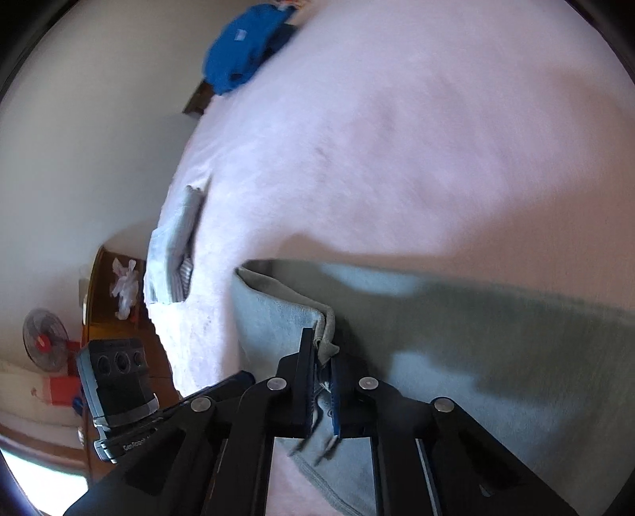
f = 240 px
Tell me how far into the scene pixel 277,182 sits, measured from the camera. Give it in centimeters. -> Somewhere near 22.1 cm.
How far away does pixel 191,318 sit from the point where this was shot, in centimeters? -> Looks like 32.0 cm.
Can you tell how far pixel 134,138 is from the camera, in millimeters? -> Roughly 1037 mm from the viewpoint.
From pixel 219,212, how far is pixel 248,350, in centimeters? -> ~21.6 cm
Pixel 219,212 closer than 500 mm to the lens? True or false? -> True
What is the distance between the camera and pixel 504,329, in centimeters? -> Somewhere near 7.9 cm.
